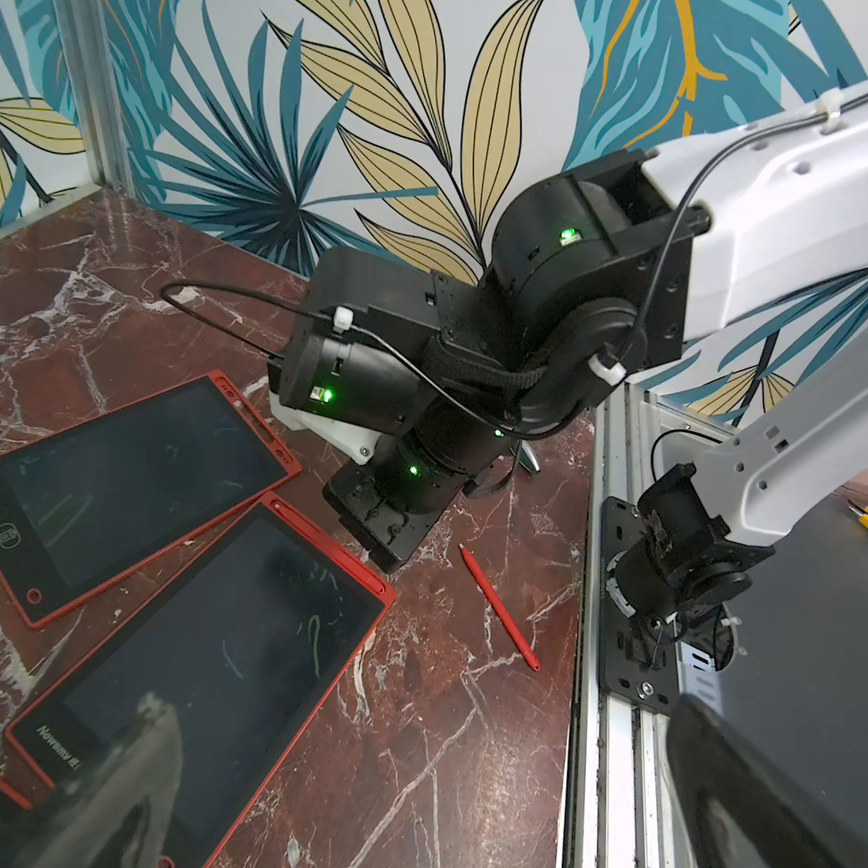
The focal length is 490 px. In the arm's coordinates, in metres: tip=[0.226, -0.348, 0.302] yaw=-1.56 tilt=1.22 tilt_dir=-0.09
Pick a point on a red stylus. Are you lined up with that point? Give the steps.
Red stylus: at (509, 623)
Where the gripper would land if lowered straight down: (295, 852)
Gap right in the image ≈ 0.157 m
Gap up in the image ≈ 0.149 m
Image right, in the arm's axes = (cos(yaw), sin(yaw)) = (cos(-1.56), sin(-1.56)) = (0.011, -1.000)
Image up, in the arm's axes = (-sin(yaw), cos(yaw)) = (1.000, 0.011)
Move = gap right · image right + gap up · image up = 0.157 · (0.011, -1.000) + 0.149 · (1.000, 0.011) = (0.151, -0.155) m
New position = tip + move = (0.226, -0.348) + (0.151, -0.155) = (0.377, -0.503) m
Distance to move = √(0.151² + (-0.155)²) = 0.216 m
Lined up (within 0.02 m)? 0.216 ≥ 0.02, so no
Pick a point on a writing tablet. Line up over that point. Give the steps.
Writing tablet: at (79, 504)
Where the gripper would land if lowered straight down: (295, 852)
Gap right in the image ≈ -0.204 m
Gap up in the image ≈ 0.198 m
Image right, in the arm's axes = (cos(yaw), sin(yaw)) = (cos(-1.56), sin(-1.56)) = (0.011, -1.000)
Image up, in the arm's axes = (-sin(yaw), cos(yaw)) = (1.000, 0.011)
Move = gap right · image right + gap up · image up = -0.204 · (0.011, -1.000) + 0.198 · (1.000, 0.011) = (0.196, 0.206) m
New position = tip + move = (0.226, -0.348) + (0.196, 0.206) = (0.422, -0.142) m
Distance to move = √(0.196² + 0.206²) = 0.284 m
Lined up already (within 0.02 m)? 0.284 ≥ 0.02, so no
